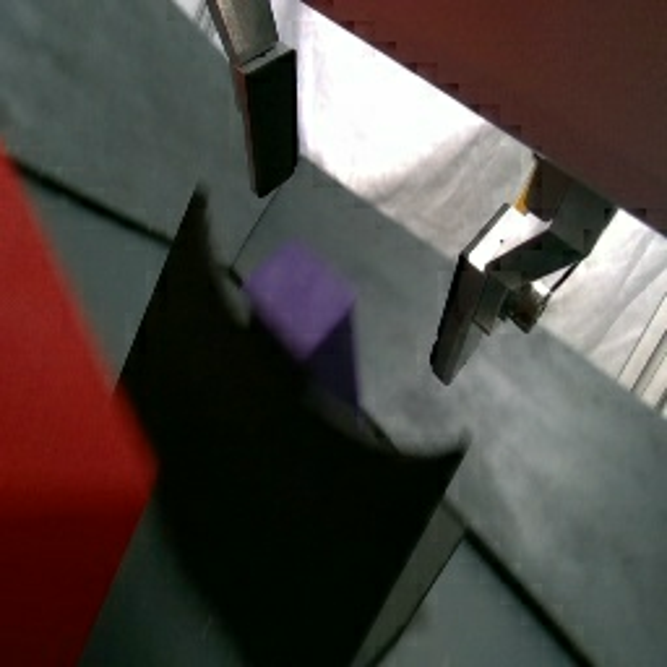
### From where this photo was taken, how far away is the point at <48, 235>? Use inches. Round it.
The camera is 10 in from the point at <48, 235>.

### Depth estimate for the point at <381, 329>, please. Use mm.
Roughly 407 mm.

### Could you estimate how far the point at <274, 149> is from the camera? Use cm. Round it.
Approximately 14 cm.

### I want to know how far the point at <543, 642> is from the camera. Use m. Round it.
Somewhere near 0.25 m.

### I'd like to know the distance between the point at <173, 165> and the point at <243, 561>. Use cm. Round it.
I'd say 36 cm.

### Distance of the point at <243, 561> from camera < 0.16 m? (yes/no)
yes

